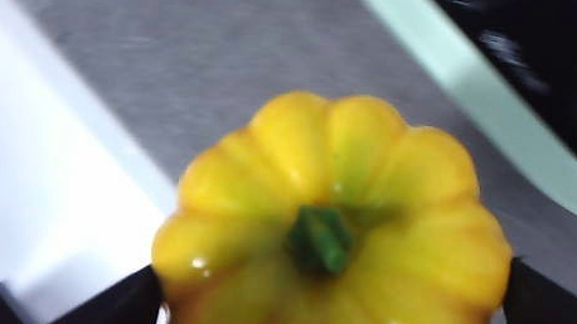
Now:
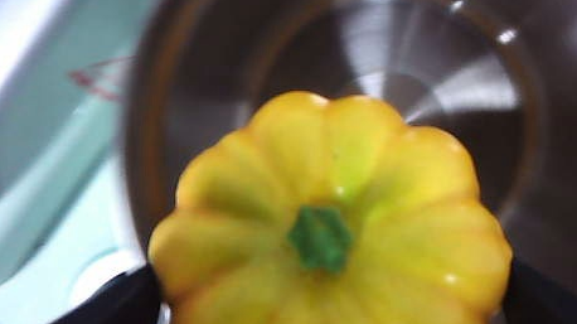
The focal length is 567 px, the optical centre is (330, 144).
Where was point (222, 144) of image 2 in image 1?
moved
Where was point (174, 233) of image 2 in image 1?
moved
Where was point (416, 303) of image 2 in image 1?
moved
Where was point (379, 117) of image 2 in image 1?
moved
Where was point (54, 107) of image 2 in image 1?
out of view
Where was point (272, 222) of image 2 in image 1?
moved
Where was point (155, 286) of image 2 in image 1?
on the gripper
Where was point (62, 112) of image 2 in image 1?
out of view
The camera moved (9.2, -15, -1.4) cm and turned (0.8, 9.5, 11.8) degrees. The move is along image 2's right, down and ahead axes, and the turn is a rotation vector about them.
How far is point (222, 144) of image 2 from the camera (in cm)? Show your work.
Match in image 1: it moved, so can't triangulate
Depth ≈ 12.5 cm
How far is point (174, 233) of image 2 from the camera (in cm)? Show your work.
Match in image 1: it moved, so can't triangulate
Depth ≈ 11.6 cm
